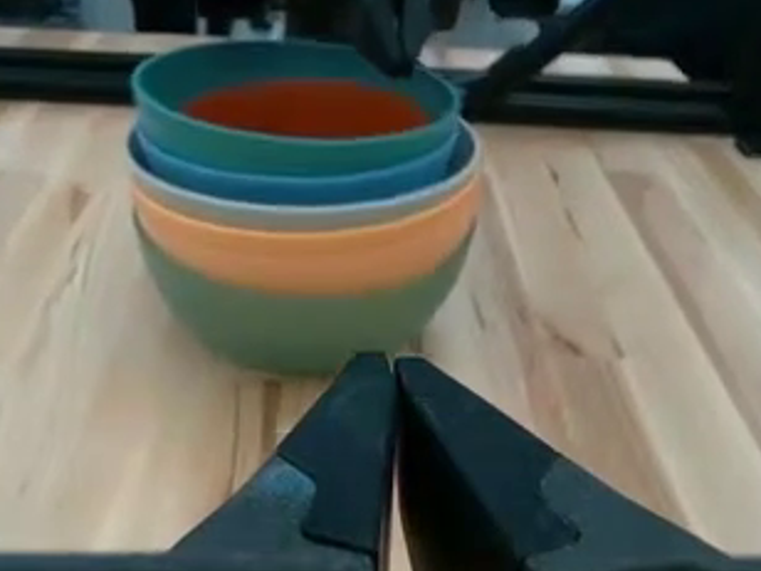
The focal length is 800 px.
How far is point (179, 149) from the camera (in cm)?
33.0
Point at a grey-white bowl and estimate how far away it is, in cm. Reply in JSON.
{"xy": [248, 216], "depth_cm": 31.8}
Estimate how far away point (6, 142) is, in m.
0.599
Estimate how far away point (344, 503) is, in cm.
6.5
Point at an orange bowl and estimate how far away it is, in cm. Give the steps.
Location: (361, 258)
Edge pixels: (155, 241), (466, 234)
Span in the image = sqrt((466 - 155)^2 + (241 - 234)^2) = 311 px
Physical span ≈ 13.9 cm
Distance = focal length * physical span / span in the image = 800 * 13.9 / 311 = 35.8 cm
